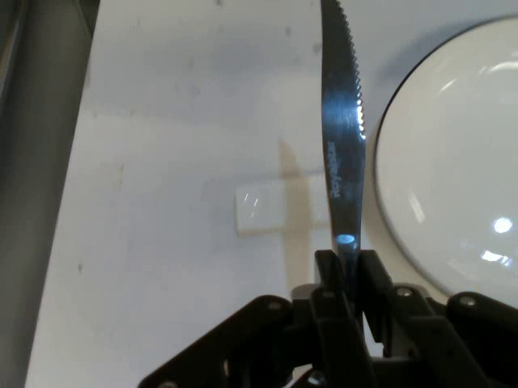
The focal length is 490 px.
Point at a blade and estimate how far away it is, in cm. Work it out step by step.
Position in the image: (342, 115)
Edges: (324, 153), (364, 151)
Size in the image = √((364 - 324)² + (153 - 151)²) = 40 px
Physical size ≈ 1.4 cm
Depth = focal length × physical size / size in the image = 490 × 1.4 / 40 = 17.1 cm
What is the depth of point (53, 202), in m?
0.404
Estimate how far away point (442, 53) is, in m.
0.314
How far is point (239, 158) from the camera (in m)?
0.358
